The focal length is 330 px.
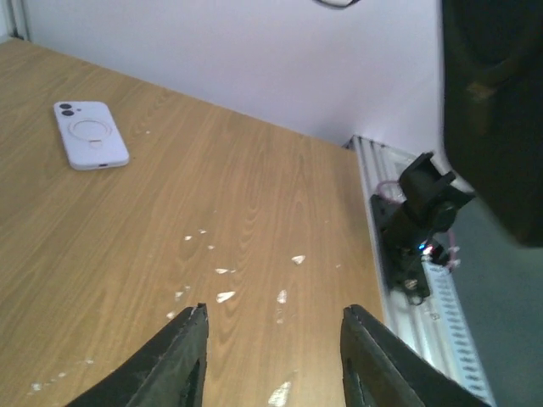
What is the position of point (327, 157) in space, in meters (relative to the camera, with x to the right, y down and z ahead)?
(0.114, -0.100, 0.667)

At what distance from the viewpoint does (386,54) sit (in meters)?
0.64

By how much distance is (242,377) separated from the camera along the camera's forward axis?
12.81 inches

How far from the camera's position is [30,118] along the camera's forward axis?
483 millimetres

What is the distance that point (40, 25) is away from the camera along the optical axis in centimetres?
65.8

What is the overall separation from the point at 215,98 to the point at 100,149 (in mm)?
324

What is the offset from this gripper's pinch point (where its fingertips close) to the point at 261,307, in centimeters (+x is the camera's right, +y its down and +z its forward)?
(-1.1, 8.2, 29.1)

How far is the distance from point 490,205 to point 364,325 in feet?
0.20

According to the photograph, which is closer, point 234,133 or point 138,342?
point 138,342

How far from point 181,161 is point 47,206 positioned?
0.20 m

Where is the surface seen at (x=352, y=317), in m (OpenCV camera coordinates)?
(0.022, 0.029, 0.088)

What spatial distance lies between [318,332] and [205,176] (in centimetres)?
27.8

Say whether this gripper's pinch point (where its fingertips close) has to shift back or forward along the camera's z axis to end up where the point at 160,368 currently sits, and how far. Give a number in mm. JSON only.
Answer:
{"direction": "back", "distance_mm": 31}

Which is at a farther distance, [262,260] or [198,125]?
[198,125]

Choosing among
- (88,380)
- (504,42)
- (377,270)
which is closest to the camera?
(504,42)

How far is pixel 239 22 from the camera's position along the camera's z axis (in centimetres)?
62.2

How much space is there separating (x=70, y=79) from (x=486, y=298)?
2.582 ft

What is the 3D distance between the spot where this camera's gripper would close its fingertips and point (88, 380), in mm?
272

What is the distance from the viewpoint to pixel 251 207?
0.50 m

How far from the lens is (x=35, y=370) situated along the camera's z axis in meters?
0.28

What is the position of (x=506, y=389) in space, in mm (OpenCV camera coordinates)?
(294, 228, 412)

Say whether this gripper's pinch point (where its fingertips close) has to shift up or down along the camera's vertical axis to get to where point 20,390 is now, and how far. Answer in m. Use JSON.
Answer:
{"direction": "down", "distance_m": 0.114}

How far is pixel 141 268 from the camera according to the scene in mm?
373

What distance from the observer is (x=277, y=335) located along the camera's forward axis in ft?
1.21

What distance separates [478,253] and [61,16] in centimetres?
90.9

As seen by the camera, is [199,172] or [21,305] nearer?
[21,305]

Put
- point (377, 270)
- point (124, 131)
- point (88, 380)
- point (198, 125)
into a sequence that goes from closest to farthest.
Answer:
1. point (88, 380)
2. point (377, 270)
3. point (124, 131)
4. point (198, 125)
